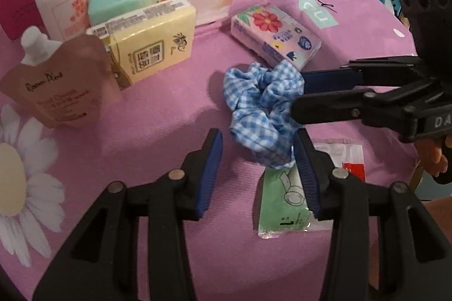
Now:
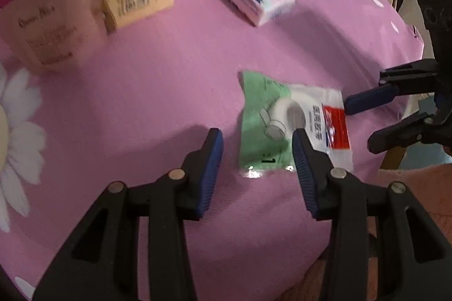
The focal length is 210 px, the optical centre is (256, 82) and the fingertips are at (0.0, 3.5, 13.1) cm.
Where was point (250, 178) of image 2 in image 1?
[268, 239]
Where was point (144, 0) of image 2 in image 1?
[159, 56]
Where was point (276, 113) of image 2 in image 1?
[296, 178]
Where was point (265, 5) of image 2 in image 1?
[297, 61]
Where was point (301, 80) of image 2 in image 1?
[323, 139]
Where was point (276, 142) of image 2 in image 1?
[295, 207]
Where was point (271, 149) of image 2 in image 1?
[290, 213]
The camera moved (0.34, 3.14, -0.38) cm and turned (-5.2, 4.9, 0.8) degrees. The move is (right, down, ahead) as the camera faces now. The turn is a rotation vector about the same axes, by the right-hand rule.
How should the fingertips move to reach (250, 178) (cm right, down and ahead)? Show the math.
In image 1: (268, 239)
Lens distortion: too large to triangulate
Depth by eye: about 12.2 cm
Right of the camera: about -0.4 cm
Down from the camera: about 6.0 cm
From the fingertips = (right, down, depth) - fingertips = (-0.4, 6.0, 12.2) - (0.0, 3.5, 13.1) = (-0.4, 2.5, -0.9) cm
Is that point where the fingertips would close? no
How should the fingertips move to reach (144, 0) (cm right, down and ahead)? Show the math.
In image 1: (159, 56)
Lens distortion: too large to triangulate
Depth by eye: about 12.9 cm
Right of the camera: about -8.2 cm
Down from the camera: about -6.0 cm
From the fingertips = (right, down, depth) - fingertips = (-8.2, -6.0, 12.9) - (0.0, 3.5, 13.1) = (-8.2, -9.5, -0.2) cm
Is that point where the fingertips would close? no
